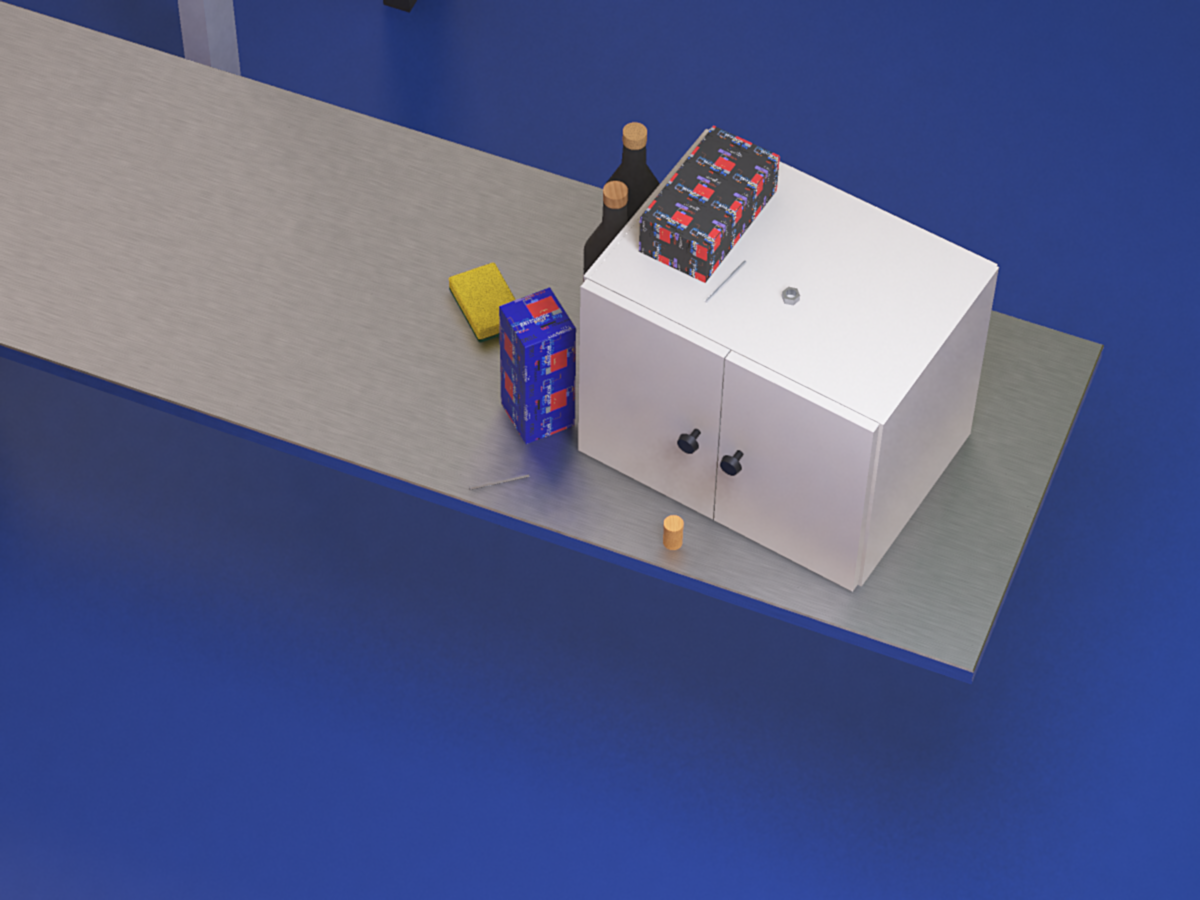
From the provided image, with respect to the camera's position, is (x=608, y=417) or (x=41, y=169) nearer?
(x=608, y=417)

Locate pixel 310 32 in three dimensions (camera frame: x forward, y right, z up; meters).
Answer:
(5.579, -0.488, 0.704)

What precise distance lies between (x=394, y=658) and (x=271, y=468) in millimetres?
397

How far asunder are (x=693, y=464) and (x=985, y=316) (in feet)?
1.305

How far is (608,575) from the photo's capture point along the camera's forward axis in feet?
16.148

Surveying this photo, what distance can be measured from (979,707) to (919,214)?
94.1cm

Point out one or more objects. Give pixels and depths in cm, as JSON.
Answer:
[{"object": "box", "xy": [537, 365], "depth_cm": 406.4}]

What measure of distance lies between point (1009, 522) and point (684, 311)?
0.533 m

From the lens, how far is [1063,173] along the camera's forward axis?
541.1cm

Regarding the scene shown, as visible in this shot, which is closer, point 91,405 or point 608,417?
point 608,417

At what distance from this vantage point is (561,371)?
161.30 inches

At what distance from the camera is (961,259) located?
3.945 metres

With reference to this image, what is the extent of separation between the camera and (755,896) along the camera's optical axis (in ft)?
15.095

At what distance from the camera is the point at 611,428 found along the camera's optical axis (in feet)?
13.434

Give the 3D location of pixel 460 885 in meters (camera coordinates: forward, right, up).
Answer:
(4.605, -0.194, -0.606)

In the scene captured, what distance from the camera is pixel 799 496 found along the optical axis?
3.968 meters

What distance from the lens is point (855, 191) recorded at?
538.2 centimetres

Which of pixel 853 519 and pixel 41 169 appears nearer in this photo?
pixel 853 519
